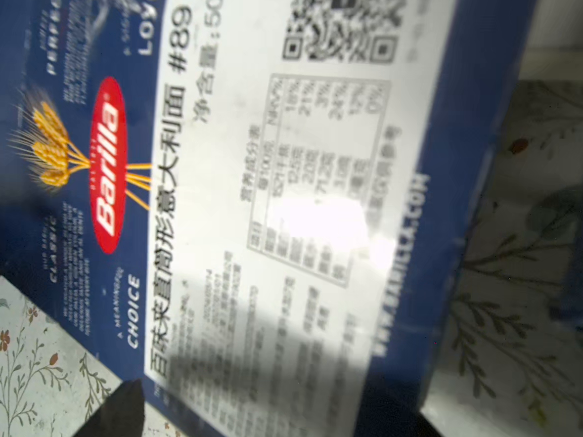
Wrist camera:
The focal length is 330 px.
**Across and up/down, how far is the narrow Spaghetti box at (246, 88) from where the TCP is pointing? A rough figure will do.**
Move 0cm left and 8cm up.

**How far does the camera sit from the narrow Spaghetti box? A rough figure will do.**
It's about 7cm away.

